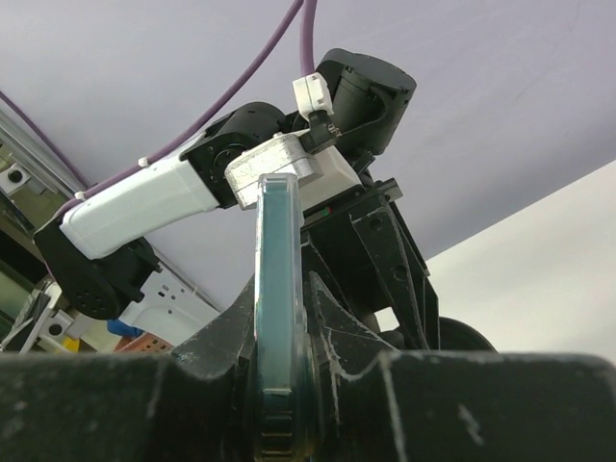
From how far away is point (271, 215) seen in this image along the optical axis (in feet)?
0.354

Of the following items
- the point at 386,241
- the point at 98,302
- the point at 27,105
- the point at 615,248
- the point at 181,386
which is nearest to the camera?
the point at 181,386

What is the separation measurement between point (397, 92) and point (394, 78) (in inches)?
0.55

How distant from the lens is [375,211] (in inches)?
8.98

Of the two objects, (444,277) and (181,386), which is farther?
(444,277)

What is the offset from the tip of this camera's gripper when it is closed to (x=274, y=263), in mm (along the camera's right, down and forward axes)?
(0, -10, -51)

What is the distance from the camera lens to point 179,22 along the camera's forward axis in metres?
0.609

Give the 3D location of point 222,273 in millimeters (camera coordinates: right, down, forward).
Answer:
(-179, 90, 863)

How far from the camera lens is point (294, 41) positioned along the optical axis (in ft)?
2.003

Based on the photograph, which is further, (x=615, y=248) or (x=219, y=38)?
(x=219, y=38)

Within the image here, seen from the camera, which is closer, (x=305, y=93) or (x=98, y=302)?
(x=305, y=93)

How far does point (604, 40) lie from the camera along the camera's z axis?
22.64 inches

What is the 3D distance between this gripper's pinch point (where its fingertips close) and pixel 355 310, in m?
0.131

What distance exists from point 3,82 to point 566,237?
91.6 cm

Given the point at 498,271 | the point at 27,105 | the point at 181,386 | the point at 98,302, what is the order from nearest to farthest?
the point at 181,386
the point at 98,302
the point at 498,271
the point at 27,105

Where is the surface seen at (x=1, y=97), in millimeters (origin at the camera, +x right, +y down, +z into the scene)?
(-536, -233, 699)

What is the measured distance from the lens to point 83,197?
0.412 m

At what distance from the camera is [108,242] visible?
1.297 ft

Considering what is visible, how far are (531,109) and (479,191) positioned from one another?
0.480 feet

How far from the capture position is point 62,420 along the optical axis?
0.099 feet

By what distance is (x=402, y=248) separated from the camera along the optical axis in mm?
235

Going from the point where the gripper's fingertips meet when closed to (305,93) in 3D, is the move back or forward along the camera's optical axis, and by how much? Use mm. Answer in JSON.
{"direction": "forward", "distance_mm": 56}

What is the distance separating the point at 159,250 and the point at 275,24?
0.495 meters

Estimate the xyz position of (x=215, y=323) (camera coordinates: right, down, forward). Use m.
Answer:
(-0.021, 0.021, 0.095)

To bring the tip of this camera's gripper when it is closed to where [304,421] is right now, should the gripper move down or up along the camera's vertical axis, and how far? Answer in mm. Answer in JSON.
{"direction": "down", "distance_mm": 20}

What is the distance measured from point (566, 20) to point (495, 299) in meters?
0.384

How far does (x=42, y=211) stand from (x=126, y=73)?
335 millimetres
